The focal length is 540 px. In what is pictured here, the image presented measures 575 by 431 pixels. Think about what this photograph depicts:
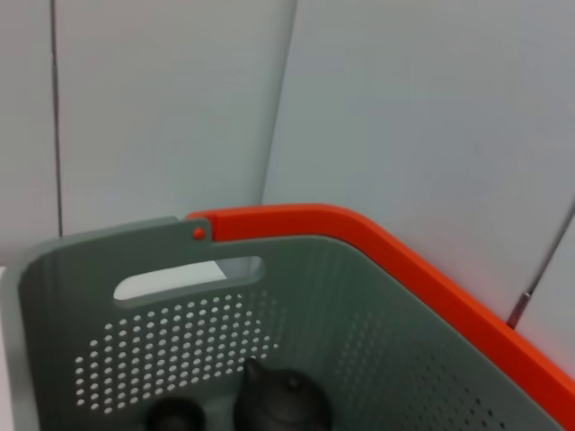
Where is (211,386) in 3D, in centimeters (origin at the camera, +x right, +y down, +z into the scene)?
(-6.8, 14.0, 45.6)

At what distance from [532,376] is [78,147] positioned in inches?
17.73

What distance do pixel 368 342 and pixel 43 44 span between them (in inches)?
14.81

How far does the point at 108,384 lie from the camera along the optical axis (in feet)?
1.30

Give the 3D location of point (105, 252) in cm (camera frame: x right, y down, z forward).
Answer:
(-11.4, 2.1, 33.3)

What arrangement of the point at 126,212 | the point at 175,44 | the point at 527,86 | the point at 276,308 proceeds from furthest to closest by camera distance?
the point at 126,212 → the point at 175,44 → the point at 276,308 → the point at 527,86

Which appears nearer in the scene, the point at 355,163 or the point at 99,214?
the point at 355,163

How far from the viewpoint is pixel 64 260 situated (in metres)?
0.32

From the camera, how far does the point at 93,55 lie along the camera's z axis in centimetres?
50.5

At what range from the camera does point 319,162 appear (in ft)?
1.81

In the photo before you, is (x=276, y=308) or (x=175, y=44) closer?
(x=276, y=308)

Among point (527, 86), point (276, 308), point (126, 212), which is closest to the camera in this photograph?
point (527, 86)

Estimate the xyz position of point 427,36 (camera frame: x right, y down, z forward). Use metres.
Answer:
(0.099, -0.134, 0.403)

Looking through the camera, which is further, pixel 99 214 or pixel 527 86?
pixel 99 214

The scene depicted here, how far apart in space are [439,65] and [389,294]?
17.0 centimetres

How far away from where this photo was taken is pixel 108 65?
51.6cm

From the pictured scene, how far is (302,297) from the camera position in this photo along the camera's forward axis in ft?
1.46

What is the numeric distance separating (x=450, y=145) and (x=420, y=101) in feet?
0.15

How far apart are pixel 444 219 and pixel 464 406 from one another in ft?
0.42

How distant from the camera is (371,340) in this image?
427mm

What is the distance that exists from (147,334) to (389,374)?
0.599ft

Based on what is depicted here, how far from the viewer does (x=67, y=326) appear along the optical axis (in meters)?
0.35

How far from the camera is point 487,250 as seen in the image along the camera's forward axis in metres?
0.36
